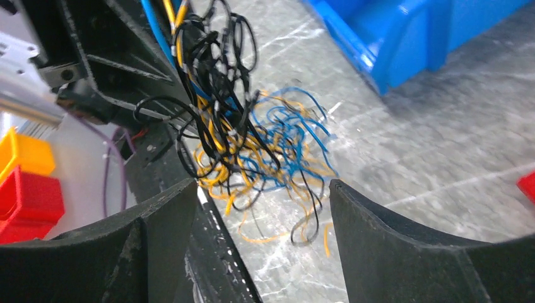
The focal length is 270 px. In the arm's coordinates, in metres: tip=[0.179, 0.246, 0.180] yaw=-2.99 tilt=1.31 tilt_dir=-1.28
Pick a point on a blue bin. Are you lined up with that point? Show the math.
Blue bin: at (396, 36)
Where the gripper would land if it went straight down: (344, 224)
Gap right in the picture ≈ 0.084 m
Gap up in the picture ≈ 0.132 m
Picture right, in the arm's axes = (cos(yaw), sin(yaw)) = (cos(-2.99), sin(-2.99)) = (-0.989, -0.151)
Picture up, in the arm's axes = (-sin(yaw), cos(yaw)) = (0.151, -0.989)
Move = gap right · picture right + gap up · picture up = 0.084 · (-0.989, -0.151) + 0.132 · (0.151, -0.989) = (-0.063, -0.143) m
New position = tip + move = (0.179, 0.246) + (-0.063, -0.143) = (0.116, 0.103) m
Distance to move = √((-0.063)² + (-0.143)²) = 0.156 m
Lined up (within 0.02 m)? 0.156 ≥ 0.02, so no
